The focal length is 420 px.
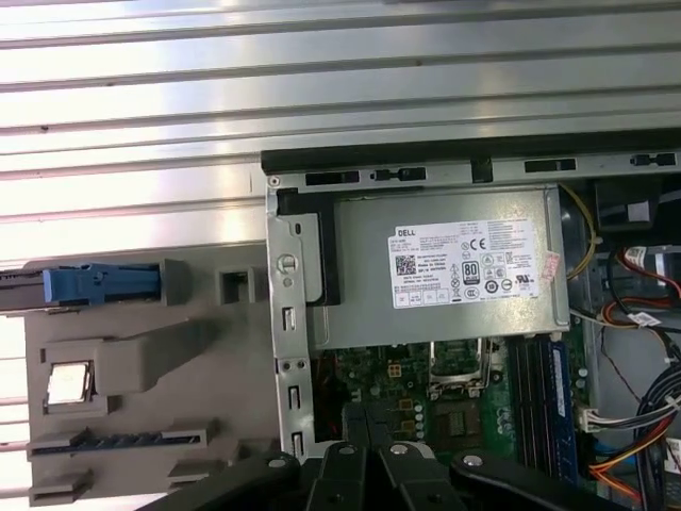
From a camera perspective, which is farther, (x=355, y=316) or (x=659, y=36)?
(x=659, y=36)

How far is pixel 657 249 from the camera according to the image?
29.9 cm

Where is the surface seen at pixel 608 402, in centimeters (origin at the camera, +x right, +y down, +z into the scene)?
(24.1, 12.7, 37.2)

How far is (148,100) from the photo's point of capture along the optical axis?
0.383m

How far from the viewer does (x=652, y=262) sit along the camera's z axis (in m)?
0.309

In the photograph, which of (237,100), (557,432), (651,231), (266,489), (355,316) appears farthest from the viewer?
(237,100)

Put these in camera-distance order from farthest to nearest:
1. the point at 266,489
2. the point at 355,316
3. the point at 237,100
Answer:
the point at 237,100
the point at 355,316
the point at 266,489

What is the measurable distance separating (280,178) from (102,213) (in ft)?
0.816

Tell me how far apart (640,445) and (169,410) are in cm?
37.5

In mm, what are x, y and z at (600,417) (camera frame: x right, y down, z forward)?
(210, 126, 333)

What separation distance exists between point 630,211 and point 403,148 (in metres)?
0.134

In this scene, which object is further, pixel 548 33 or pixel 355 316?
pixel 548 33

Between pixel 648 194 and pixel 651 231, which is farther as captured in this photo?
pixel 651 231

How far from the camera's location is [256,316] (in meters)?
0.371

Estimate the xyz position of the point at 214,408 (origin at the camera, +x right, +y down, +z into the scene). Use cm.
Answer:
(-10.7, 12.8, 36.5)

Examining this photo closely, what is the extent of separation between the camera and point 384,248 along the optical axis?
22.1cm

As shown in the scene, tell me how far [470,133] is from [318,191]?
238mm

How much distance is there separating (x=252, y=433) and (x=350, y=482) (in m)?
0.299

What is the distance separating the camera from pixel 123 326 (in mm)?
364

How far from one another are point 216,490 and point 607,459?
14.01 inches

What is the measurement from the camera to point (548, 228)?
0.731 ft

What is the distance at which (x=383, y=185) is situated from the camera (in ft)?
0.698

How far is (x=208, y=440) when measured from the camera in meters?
0.346
